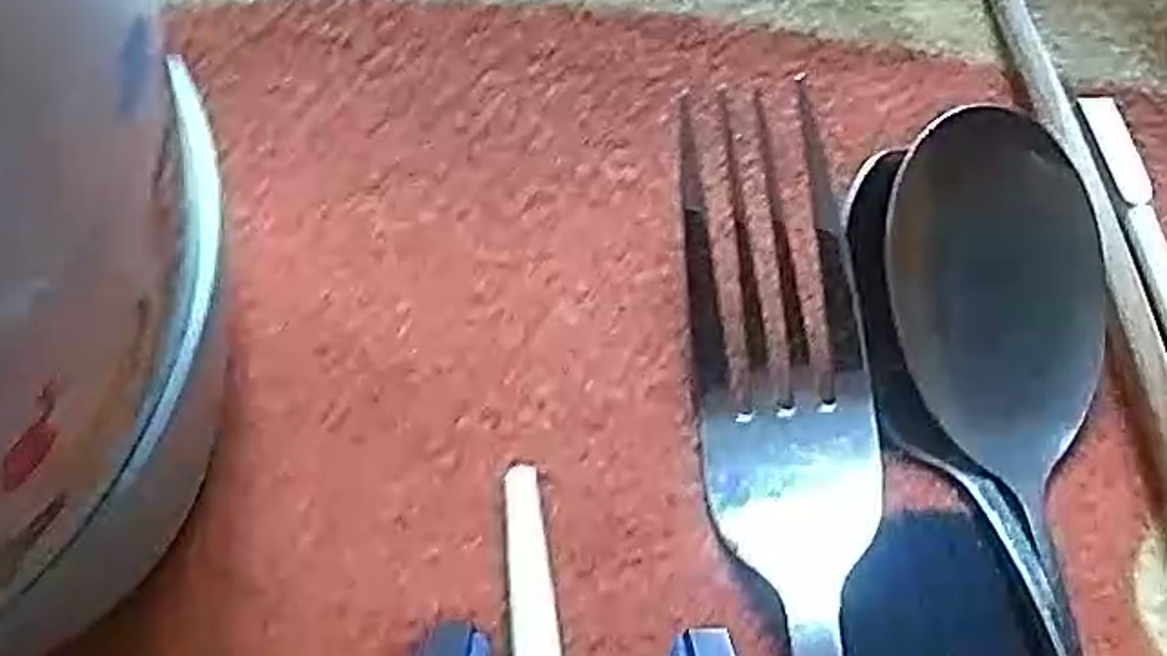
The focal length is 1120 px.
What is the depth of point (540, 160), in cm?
15.4
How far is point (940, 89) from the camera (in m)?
0.17
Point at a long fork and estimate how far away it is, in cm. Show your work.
Location: (789, 420)
Edge pixels: (700, 447), (875, 425)
Apparent span = √((875 - 700)² + (447 - 425)²) = 176 px
Real span ≈ 2.3 cm
Distance from the camera = focal length · real span / apparent span = 1120 · 2.3 / 176 = 14.6 cm
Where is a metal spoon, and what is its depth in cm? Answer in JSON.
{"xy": [982, 306], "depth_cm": 14.6}
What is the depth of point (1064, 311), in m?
0.15
